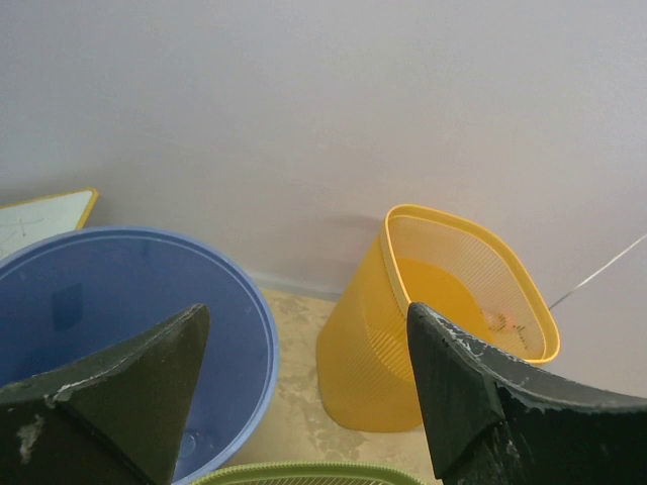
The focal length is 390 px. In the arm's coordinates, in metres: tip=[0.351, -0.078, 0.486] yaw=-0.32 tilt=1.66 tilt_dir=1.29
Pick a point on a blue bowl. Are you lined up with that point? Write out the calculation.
Blue bowl: at (121, 323)
Going straight down, the gripper lands at: (209, 468)
Offset right in the image ~ -0.112 m
Offset up in the image ~ 0.185 m
Image right, in the arm's axes = (cos(yaw), sin(yaw)) = (cos(-0.32), sin(-0.32)) = (0.949, -0.315)
Image up, in the arm's axes = (-sin(yaw), cos(yaw)) = (0.315, 0.949)
Move = offset right * image right + offset up * image up = -0.112 * (0.949, -0.315) + 0.185 * (0.315, 0.949) = (-0.048, 0.211) m
Target = tip + move = (0.351, -0.078) + (-0.048, 0.211) = (0.303, 0.133) m
Length of the move = sqrt((-0.048)**2 + 0.211**2) = 0.216 m
Lined up (within 0.02 m)? 0.216 >= 0.02, so no
